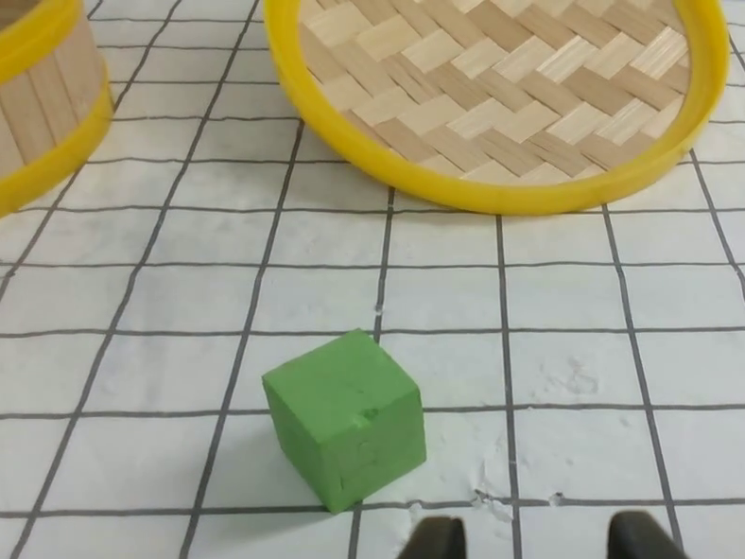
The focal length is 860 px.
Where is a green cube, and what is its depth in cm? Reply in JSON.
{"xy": [345, 405], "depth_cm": 24.4}
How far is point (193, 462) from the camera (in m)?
0.27
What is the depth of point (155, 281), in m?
0.34
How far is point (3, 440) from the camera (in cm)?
27.9
